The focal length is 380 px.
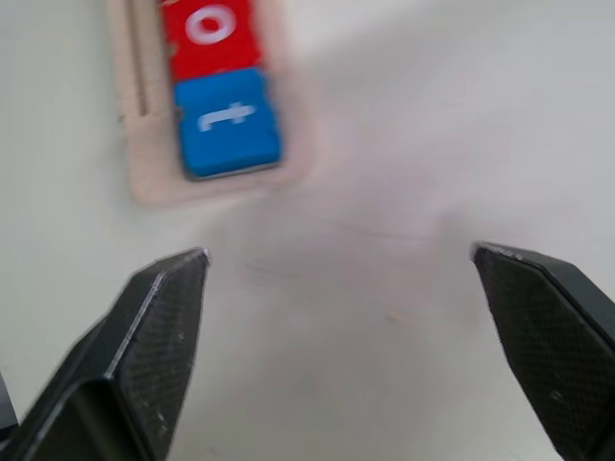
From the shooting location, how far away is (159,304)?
0.070 m

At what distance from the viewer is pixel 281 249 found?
13.0 centimetres

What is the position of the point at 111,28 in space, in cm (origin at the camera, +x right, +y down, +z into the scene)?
(-7.3, -7.7, 14.3)

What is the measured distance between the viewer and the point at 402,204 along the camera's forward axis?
5.25 inches

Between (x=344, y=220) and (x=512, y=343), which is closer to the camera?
(x=512, y=343)

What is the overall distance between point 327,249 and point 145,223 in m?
0.064

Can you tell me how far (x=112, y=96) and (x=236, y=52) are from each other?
0.159 feet

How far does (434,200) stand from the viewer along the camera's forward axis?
0.437 ft

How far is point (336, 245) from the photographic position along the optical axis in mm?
131

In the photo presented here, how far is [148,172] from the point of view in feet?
0.440

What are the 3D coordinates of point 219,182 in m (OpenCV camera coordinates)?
(-0.029, -0.017, 0.134)

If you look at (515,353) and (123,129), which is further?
(123,129)

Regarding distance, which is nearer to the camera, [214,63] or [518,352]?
[518,352]

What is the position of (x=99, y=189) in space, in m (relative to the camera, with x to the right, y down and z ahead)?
(-0.072, -0.014, 0.133)

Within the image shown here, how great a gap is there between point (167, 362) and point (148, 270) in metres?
0.019

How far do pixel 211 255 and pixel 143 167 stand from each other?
0.134ft

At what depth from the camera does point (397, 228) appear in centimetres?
13.1

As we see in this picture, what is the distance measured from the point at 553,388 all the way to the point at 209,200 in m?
0.109

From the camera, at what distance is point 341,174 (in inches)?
5.34

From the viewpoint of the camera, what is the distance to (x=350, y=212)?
0.133 meters
